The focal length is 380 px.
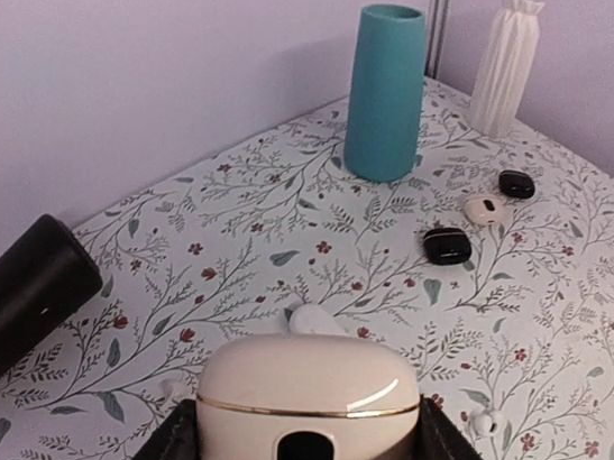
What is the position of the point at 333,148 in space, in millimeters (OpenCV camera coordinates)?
(39, -118, 546)

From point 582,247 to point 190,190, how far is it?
0.522 meters

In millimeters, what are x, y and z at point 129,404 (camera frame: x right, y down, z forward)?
(-156, 154, 289)

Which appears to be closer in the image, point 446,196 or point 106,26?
point 106,26

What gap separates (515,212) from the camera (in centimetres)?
45.8

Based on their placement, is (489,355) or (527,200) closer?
(489,355)

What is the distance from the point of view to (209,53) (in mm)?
438

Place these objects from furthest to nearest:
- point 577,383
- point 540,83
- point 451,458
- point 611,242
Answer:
point 540,83
point 611,242
point 577,383
point 451,458

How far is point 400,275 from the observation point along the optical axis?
39.0cm

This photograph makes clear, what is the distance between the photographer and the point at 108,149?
418 millimetres

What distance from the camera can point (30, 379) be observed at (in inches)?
11.51

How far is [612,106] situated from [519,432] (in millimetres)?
578

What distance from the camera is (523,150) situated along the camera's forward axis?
559 millimetres

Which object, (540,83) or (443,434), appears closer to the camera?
(443,434)

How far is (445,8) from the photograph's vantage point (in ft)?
2.177

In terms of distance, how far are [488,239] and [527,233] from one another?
6.2 cm

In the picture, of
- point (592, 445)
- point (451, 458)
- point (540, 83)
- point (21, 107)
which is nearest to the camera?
point (451, 458)

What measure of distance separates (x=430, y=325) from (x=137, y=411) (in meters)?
0.281

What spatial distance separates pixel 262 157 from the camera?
0.529 meters

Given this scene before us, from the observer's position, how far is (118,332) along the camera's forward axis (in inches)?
13.31

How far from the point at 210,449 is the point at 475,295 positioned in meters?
0.355

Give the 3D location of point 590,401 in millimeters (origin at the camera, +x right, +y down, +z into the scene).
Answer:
(277, 168, 277)

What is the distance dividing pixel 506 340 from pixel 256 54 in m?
0.466
